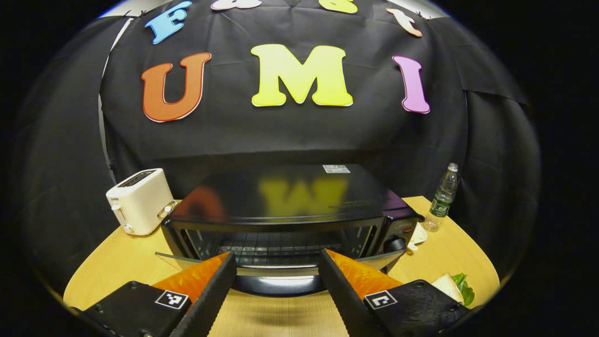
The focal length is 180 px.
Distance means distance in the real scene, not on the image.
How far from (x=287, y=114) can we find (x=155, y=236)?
543 mm

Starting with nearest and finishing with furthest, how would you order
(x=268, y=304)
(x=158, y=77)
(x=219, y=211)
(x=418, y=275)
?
(x=219, y=211) → (x=268, y=304) → (x=418, y=275) → (x=158, y=77)

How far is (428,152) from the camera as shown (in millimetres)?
595

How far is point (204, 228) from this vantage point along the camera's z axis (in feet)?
0.514

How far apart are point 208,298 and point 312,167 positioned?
0.290 meters

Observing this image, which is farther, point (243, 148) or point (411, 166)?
point (411, 166)

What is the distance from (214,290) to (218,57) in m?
0.680

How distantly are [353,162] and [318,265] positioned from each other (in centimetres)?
47.6

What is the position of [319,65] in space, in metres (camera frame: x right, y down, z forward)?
(0.075, -0.390, 0.509)

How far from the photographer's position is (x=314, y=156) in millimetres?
551

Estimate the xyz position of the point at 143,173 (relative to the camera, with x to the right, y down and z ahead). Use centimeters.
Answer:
(-47.6, 0.4, 39.9)

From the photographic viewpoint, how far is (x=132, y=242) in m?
0.272

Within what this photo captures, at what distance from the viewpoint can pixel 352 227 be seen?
0.171 meters

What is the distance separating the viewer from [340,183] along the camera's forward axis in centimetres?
26.3

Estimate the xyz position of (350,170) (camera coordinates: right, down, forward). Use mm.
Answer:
(95, 2, 324)

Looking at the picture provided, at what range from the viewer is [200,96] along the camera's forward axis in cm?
47.5

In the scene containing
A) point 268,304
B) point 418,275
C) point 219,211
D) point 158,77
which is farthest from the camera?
point 158,77

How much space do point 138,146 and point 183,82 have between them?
315mm

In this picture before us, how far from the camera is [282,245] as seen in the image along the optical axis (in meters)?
0.288

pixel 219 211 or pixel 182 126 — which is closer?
pixel 219 211

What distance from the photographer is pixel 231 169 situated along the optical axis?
20.76 inches

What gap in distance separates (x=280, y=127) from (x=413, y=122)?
1.618 ft

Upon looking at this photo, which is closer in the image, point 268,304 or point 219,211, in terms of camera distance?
point 219,211
